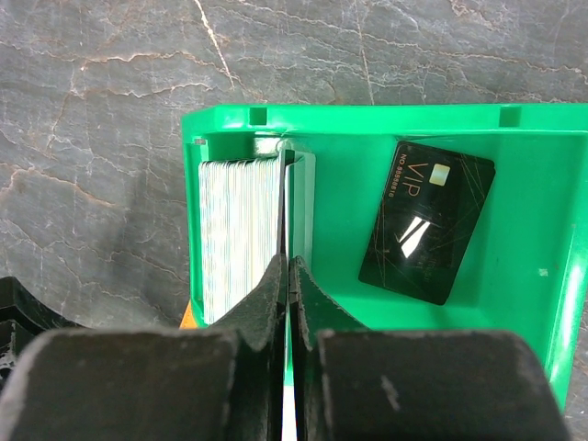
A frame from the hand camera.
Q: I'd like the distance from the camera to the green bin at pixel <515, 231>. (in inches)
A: Approximately 6.9 in.
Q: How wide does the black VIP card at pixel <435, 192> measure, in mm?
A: Approximately 51 mm.
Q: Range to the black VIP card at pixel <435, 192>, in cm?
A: Approximately 19.2 cm.
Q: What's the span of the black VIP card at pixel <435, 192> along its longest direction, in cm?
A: Approximately 8.2 cm.
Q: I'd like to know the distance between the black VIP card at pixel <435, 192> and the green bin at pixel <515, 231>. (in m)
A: Approximately 0.042 m.
